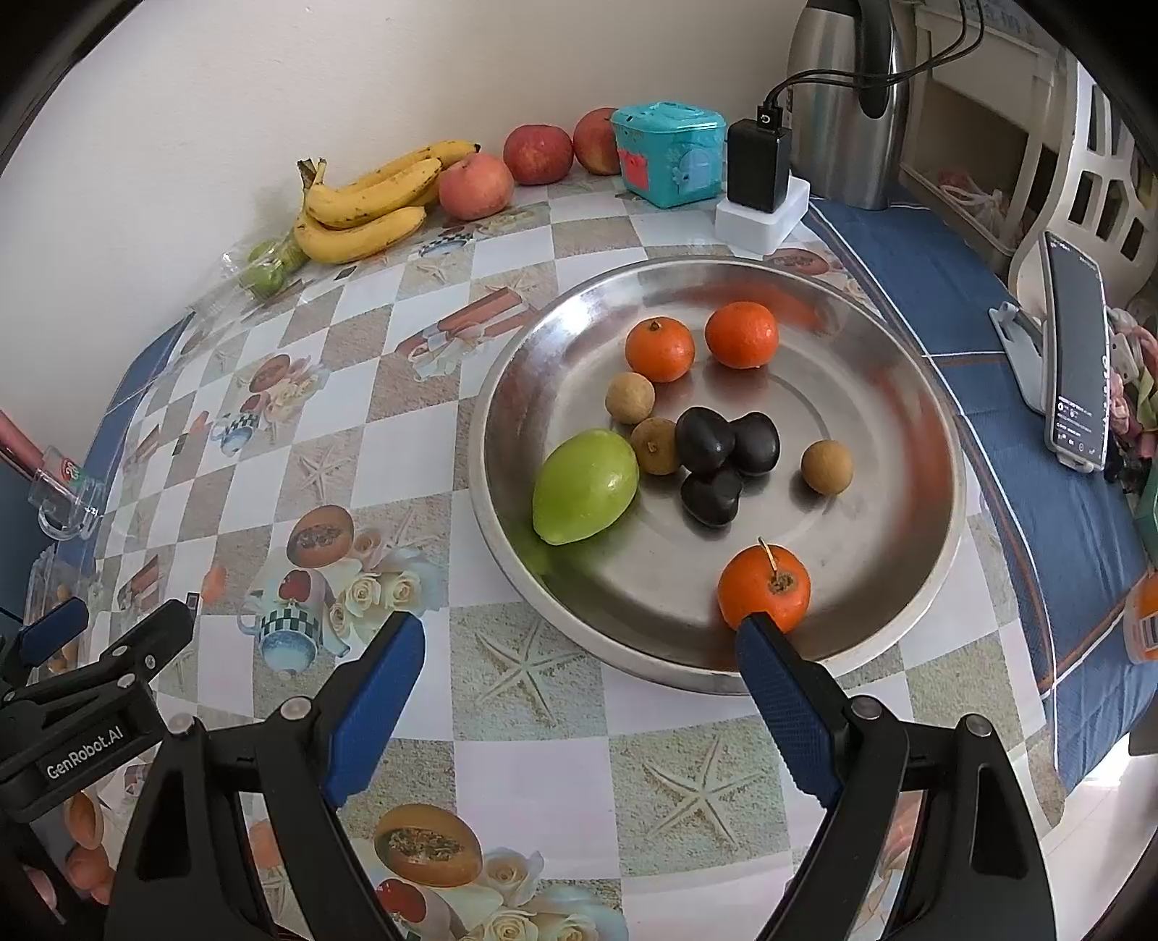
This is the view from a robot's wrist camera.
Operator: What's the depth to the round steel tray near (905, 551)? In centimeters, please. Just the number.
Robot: 15.9
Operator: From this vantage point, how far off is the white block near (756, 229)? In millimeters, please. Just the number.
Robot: 267
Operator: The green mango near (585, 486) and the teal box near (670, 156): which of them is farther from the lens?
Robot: teal box
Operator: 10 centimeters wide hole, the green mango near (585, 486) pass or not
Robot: yes
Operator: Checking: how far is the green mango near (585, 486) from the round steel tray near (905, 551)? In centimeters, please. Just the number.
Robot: 14.9
